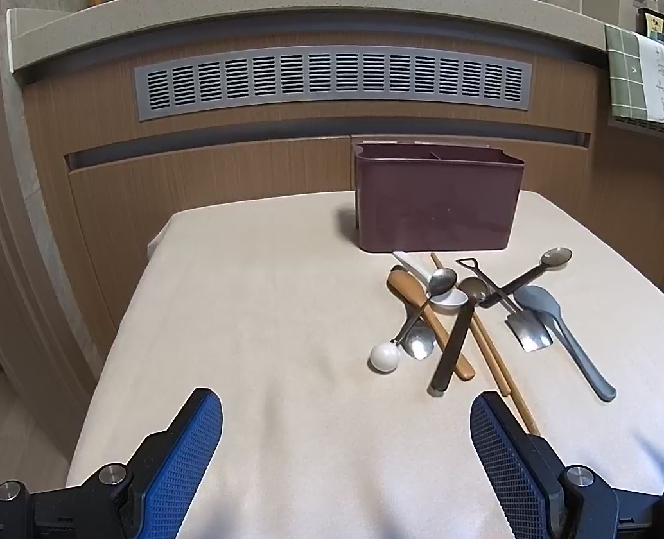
As far as I can tell, the spot at (532, 36) is 0.49m from the camera.
As far as I can tell, the spot at (103, 326) is 0.65m from the camera.
As far as I can tell, the spot at (643, 92) is 0.49m from the camera.
As far as I can tell, the spot at (121, 421) is 0.24m from the camera.
As far as I can tell, the spot at (419, 101) is 0.53m from the camera.
As far as I can tell, the spot at (188, 106) is 0.50m from the camera.
The camera's distance to the spot at (610, 85) comes out to 0.50m.
